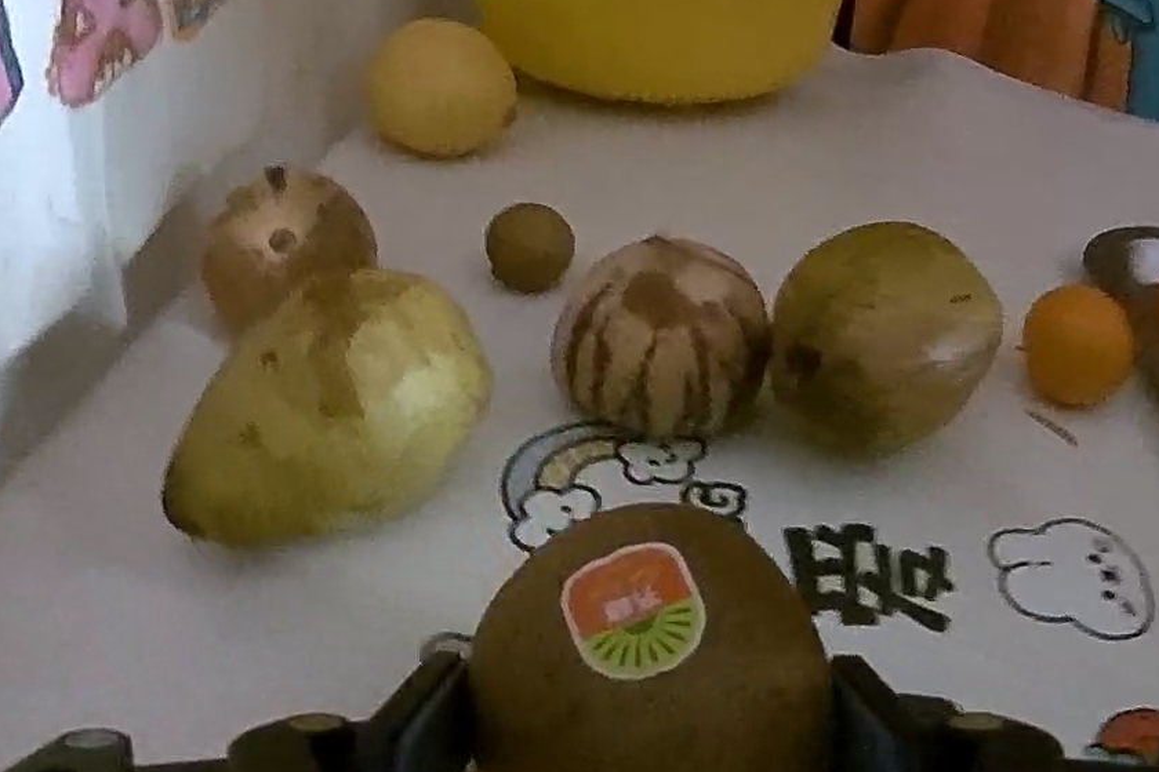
Query: If the camera moved only as far as the kiwi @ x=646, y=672 is away, would it still fall short of the striped fruit @ x=661, y=337?
Result: yes
Query: Suppose the kiwi and the striped fruit @ x=661, y=337 were aligned directly in front of the lens, one behind the other. Which would be hidden, the striped fruit @ x=661, y=337 or the kiwi?
Result: the striped fruit
